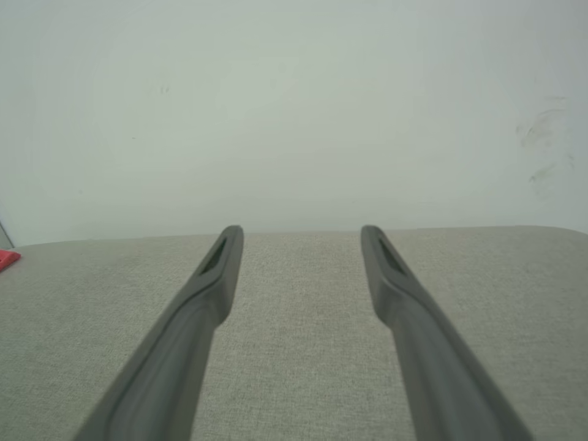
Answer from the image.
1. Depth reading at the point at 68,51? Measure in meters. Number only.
0.636
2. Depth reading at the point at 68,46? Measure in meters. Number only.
0.632
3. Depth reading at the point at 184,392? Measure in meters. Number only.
0.063
